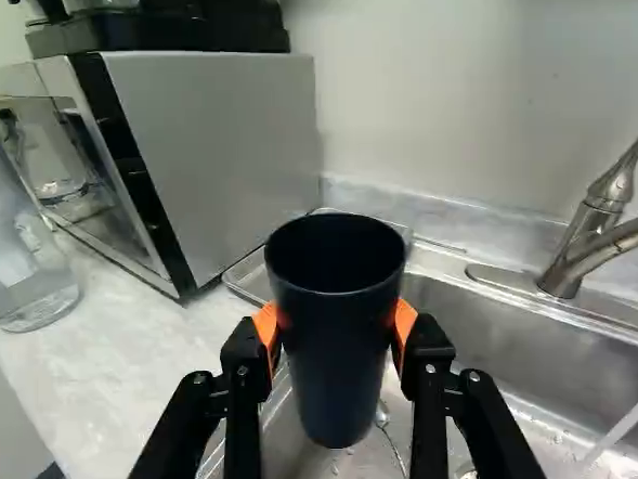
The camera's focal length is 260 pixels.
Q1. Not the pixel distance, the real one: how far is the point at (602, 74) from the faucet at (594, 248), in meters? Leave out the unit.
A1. 0.246

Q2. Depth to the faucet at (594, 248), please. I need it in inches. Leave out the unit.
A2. 11.8

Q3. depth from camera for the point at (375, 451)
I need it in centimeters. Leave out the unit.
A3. 39.2

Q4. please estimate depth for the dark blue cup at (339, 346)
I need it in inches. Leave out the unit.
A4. 4.7

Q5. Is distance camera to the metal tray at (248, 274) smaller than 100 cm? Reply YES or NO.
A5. YES

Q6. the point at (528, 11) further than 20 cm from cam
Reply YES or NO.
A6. YES

